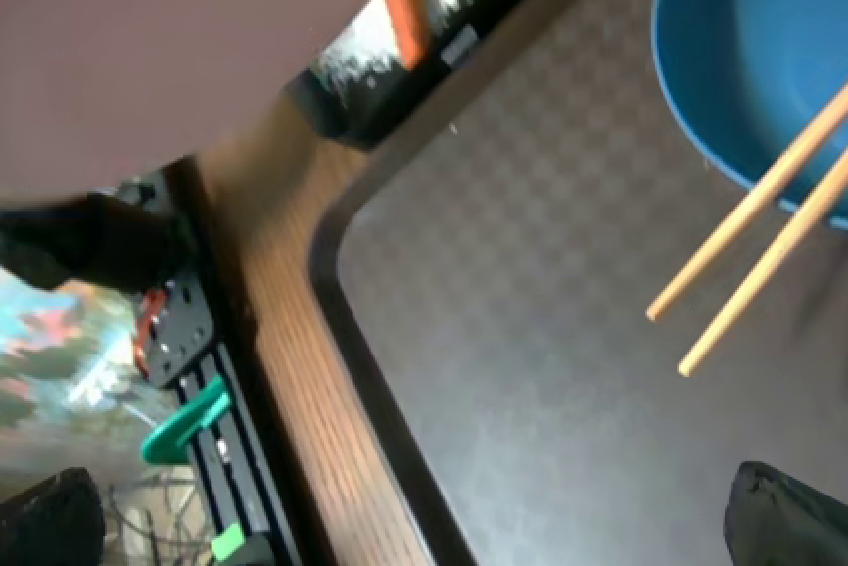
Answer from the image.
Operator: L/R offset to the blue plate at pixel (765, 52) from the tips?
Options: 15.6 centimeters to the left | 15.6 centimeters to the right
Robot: 15.6 centimeters to the right
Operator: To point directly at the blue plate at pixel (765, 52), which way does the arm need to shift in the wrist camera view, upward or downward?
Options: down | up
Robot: up
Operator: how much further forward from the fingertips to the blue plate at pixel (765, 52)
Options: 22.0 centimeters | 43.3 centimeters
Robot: 22.0 centimeters
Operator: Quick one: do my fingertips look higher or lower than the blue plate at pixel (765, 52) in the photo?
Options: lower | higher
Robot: lower
